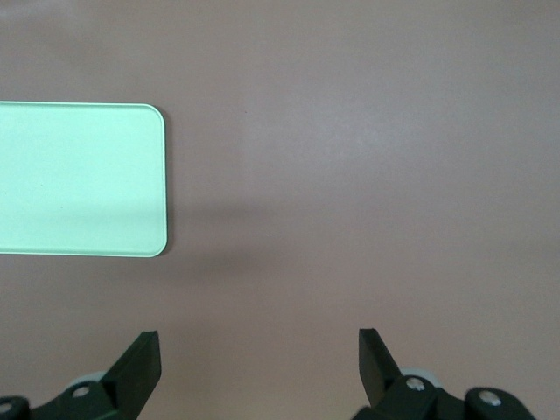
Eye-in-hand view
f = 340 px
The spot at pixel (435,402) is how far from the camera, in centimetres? 9.7 centimetres
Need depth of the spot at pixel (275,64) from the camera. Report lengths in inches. 22.2 inches
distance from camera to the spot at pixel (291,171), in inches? 23.1 inches
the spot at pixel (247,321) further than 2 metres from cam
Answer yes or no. No
